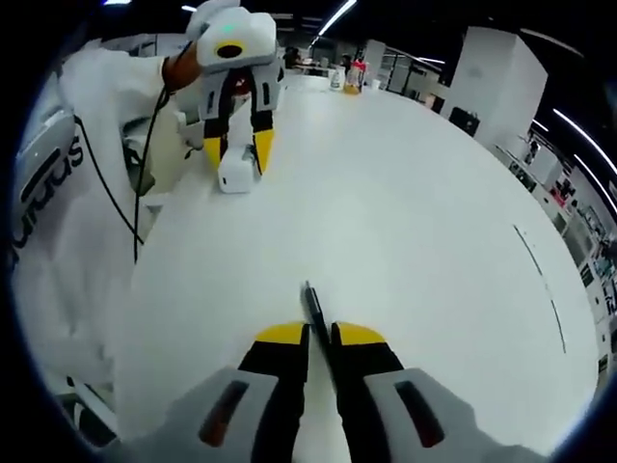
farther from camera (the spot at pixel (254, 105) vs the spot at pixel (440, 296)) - the spot at pixel (254, 105)
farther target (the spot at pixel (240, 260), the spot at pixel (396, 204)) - the spot at pixel (396, 204)
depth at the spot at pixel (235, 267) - 14.5 centimetres
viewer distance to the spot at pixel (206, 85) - 15.3 centimetres
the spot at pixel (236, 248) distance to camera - 15.7 centimetres
